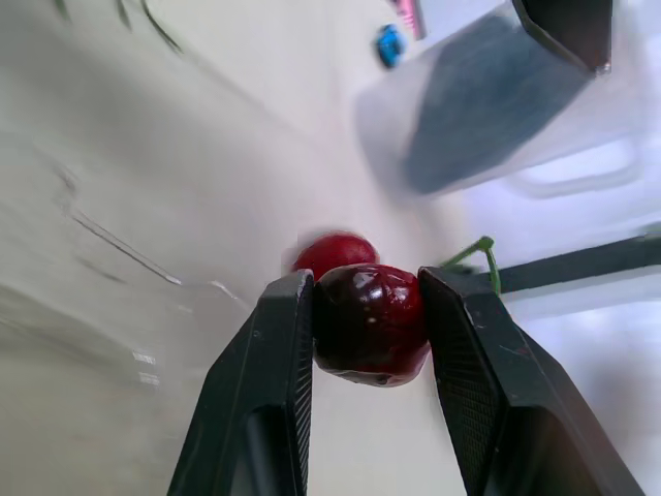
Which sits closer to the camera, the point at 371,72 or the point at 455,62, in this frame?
point at 455,62

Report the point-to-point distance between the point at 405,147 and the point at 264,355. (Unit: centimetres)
40.9

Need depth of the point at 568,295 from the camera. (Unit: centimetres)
74.7

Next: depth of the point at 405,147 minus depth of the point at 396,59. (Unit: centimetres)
-14.5

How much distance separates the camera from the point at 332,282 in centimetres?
9.2

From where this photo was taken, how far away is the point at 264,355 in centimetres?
6.4

